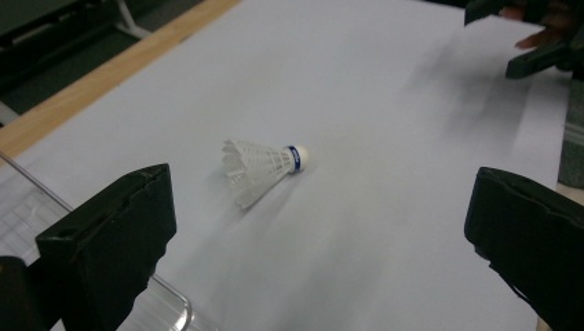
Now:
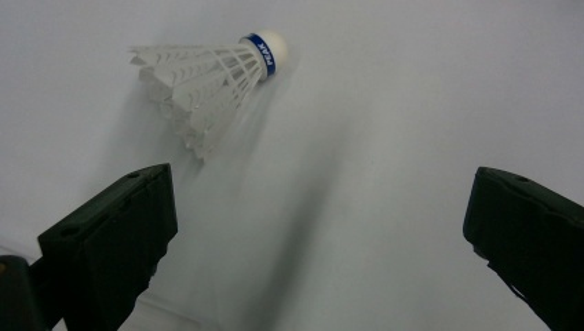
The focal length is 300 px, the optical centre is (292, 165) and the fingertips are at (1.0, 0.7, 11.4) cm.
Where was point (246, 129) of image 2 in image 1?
[276, 200]
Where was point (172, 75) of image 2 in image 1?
[243, 149]
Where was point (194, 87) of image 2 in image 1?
[253, 157]
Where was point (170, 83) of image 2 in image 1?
[241, 152]
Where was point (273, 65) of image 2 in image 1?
[299, 163]
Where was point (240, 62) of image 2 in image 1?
[282, 161]
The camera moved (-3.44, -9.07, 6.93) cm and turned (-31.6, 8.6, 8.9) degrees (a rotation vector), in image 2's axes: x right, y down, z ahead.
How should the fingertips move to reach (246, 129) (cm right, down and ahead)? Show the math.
Match in image 1: (276, 200)
Lens distortion: small
Corrected for the turn = (276, 200) rotated by (31.6, -8.6, -8.9) degrees = (218, 31)
Parallax in y = 31 − 129 = -98 px
Pixels from centre = 31 − 165 = -134 px
Depth = (focal length × move down − pixels from centre × move ahead) ÷ parallax = (300 × (-9.07) − (-134) × 6.93) ÷ (-98) = (-2721 − (-928.62)) ÷ (-98) = -1792.38 ÷ (-98) = 18.3 cm
Right of the camera = (x − centre x) × depth ÷ focal length = (246 − 292) × 18.3 ÷ 300 = -2.8 cm
Down from the camera = (y − centre y) × depth ÷ focal length = (129 − 165) × 18.3 ÷ 300 = -2.2 cm
From the fingertips = (right, down, depth) − fingertips = (-2.8, -2.2, 18.3) − (1.0, 0.7, 11.4) = (-3.8, -2.9, 6.9) cm
Would closing now pinch that exact spot? no
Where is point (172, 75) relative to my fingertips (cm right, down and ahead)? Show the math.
Match in image 1: (243, 149)
Lens distortion: small
Corrected for the turn = (243, 149) rotated by (31.6, -8.6, -8.9) degrees = (161, -32)
Parallax in y = -32 − 75 = -107 px
Pixels from centre = -32 − 165 = -197 px
Depth = (focal length × move down − pixels from centre × move ahead) ÷ parallax = (300 × (-9.07) − (-197) × 6.93) ÷ (-107) = (-2721 − (-1365.21)) ÷ (-107) = -1355.79 ÷ (-107) = 12.7 cm
Right of the camera = (x − centre x) × depth ÷ focal length = (172 − 292) × 12.7 ÷ 300 = -5.1 cm
Down from the camera = (y − centre y) × depth ÷ focal length = (75 − 165) × 12.7 ÷ 300 = -3.8 cm
From the fingertips = (right, down, depth) − fingertips = (-5.1, -3.8, 12.7) − (1.0, 0.7, 11.4) = (-6.1, -4.5, 1.3) cm
Would closing now pinch that exact spot? no
